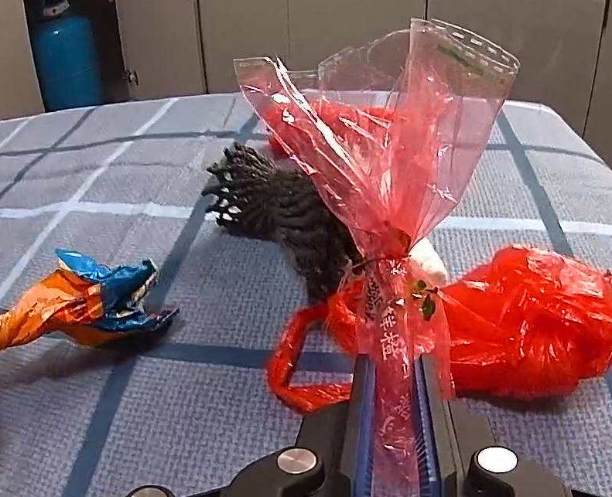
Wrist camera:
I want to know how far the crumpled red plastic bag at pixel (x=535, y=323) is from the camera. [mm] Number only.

150

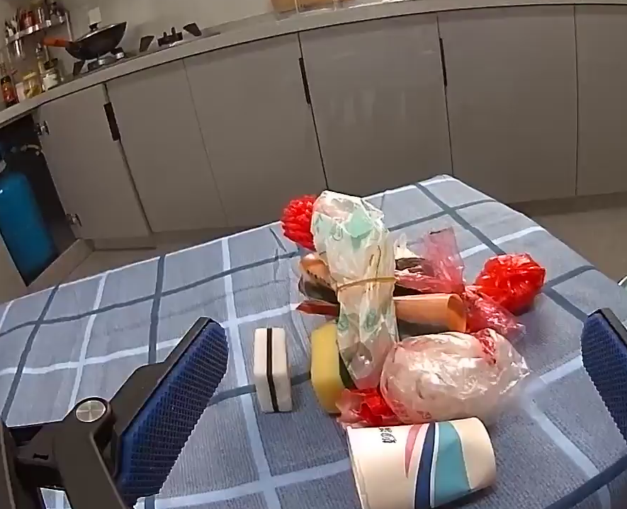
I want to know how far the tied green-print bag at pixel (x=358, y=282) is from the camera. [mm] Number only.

338

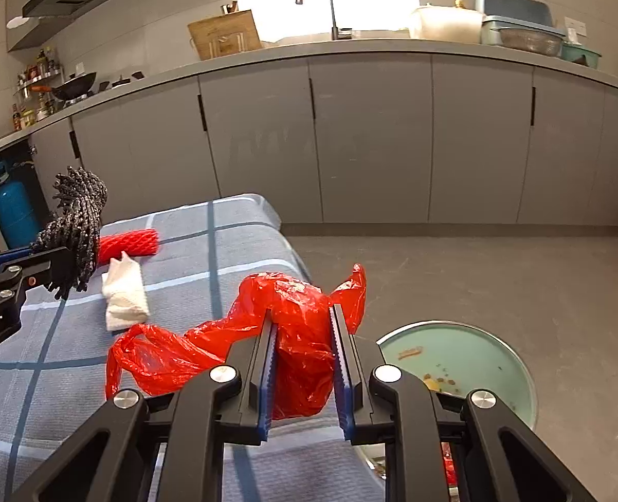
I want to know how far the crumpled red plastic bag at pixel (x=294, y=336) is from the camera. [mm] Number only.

103

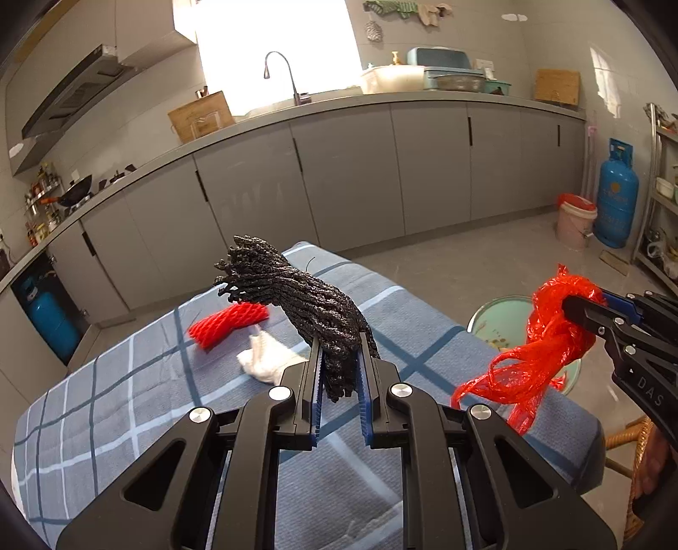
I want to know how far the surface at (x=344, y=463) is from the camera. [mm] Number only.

174

